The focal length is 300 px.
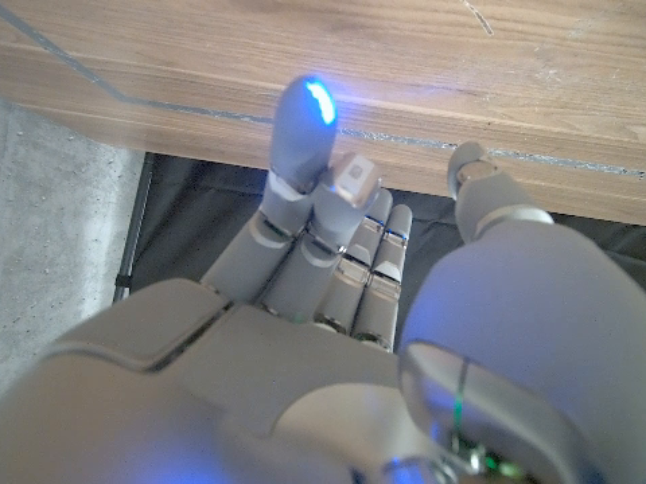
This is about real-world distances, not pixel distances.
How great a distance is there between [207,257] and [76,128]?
30.8 cm

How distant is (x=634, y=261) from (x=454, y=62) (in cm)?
75.1

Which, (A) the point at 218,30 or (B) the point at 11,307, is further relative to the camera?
(B) the point at 11,307

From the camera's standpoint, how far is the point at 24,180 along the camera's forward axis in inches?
20.96

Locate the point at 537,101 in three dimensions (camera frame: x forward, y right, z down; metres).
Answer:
(0.248, 0.186, -0.112)

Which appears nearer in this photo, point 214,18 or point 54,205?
point 214,18

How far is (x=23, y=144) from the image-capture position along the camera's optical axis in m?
0.52

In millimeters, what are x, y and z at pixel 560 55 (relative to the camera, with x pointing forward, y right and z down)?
(195, 162, -117)

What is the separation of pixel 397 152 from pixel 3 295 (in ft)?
2.17

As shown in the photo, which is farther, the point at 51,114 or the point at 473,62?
the point at 51,114

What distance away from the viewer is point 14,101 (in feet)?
1.59

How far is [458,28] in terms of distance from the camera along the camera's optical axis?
0.19m

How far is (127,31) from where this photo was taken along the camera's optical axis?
0.26 metres

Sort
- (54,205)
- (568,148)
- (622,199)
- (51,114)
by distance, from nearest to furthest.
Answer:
(568,148) < (622,199) < (51,114) < (54,205)

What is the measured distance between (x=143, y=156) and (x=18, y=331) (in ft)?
1.23

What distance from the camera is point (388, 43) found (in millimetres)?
216

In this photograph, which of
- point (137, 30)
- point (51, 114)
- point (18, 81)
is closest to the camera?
point (137, 30)

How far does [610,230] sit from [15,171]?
45.20 inches

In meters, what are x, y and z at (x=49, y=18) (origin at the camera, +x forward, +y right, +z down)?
(0.264, -0.218, -0.166)

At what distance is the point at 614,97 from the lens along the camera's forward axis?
8.81 inches

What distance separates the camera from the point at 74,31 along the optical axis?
0.902ft

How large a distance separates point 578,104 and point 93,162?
0.80 meters

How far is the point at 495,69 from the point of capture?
0.22m
